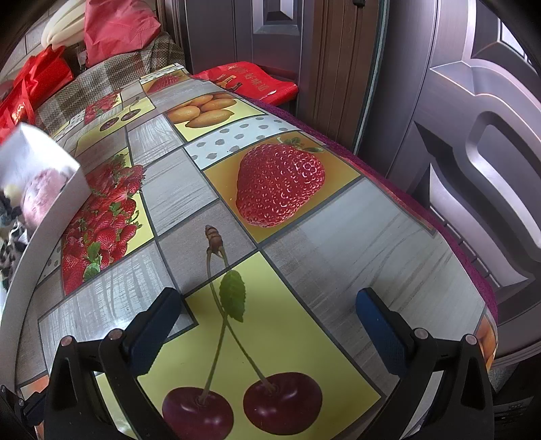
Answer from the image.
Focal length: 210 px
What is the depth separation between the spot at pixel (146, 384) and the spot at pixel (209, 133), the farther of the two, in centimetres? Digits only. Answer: 11.0
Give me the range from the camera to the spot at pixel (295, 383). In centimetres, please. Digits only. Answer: 8.4
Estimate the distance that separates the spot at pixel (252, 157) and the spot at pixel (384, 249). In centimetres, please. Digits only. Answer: 12.3
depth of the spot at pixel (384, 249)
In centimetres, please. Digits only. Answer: 11.9
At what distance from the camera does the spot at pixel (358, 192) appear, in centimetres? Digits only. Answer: 14.3
